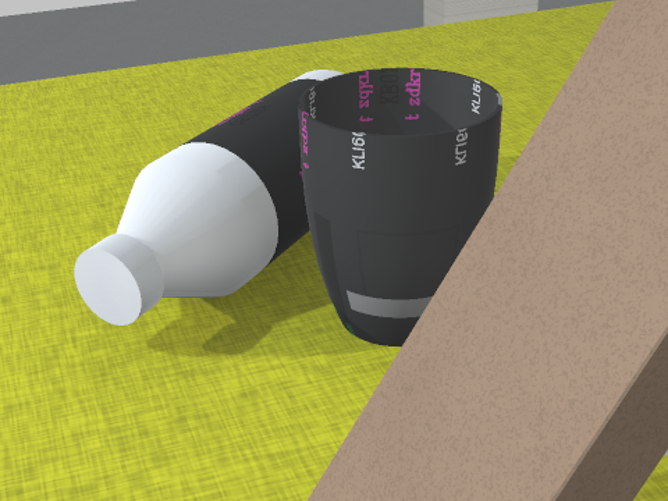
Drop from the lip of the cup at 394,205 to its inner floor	3.3 inches
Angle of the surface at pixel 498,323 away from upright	36°
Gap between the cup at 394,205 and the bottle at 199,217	0.6 inches
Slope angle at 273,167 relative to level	49°
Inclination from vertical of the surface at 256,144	64°
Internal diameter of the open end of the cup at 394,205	2.6 inches
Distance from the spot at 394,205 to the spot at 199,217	3.0 inches
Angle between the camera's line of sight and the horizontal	28°
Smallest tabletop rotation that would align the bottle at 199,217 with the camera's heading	29°
